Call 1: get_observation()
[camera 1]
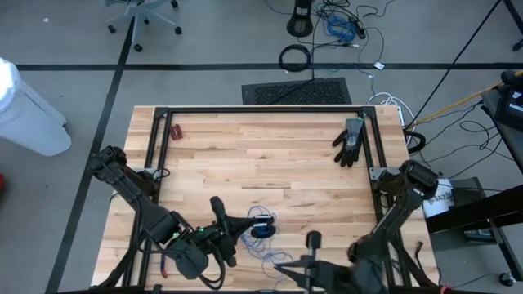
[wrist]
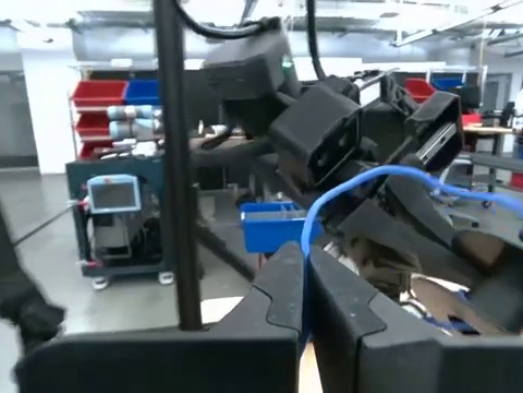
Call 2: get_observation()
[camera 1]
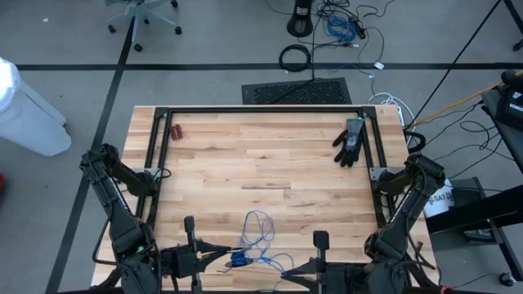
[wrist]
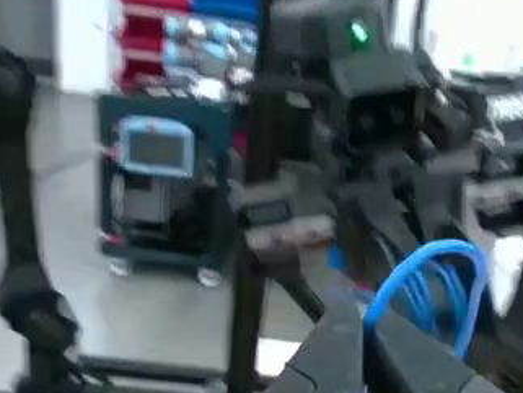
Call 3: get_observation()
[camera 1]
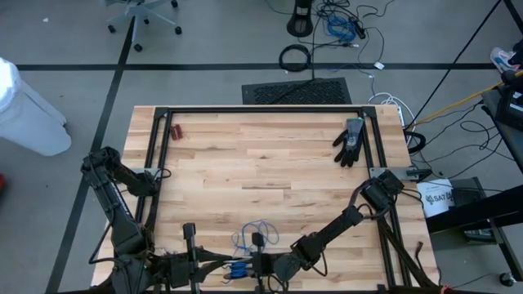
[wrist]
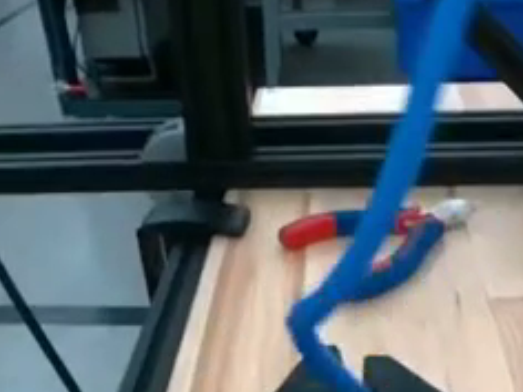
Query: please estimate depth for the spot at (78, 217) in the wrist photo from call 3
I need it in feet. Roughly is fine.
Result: roughly 6 feet
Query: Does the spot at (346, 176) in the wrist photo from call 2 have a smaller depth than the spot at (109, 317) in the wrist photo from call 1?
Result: yes
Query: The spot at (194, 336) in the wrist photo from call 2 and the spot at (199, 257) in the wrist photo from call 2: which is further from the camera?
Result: the spot at (199, 257) in the wrist photo from call 2
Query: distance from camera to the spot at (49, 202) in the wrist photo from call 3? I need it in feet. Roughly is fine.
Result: roughly 7 feet
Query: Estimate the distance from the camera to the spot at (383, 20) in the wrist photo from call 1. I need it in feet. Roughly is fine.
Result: roughly 16 feet
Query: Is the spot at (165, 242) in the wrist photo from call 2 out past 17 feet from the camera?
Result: no
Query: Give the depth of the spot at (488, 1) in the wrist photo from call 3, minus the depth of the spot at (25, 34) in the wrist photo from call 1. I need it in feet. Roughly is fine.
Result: -10 feet
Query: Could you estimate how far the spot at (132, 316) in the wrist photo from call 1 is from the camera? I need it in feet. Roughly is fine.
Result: roughly 7 feet
